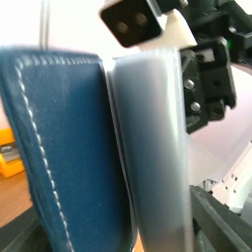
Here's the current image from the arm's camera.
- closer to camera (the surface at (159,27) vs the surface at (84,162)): surface at (84,162)
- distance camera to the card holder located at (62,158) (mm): 55
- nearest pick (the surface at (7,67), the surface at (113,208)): surface at (7,67)
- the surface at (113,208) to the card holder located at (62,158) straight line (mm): 34
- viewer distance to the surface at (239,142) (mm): 723
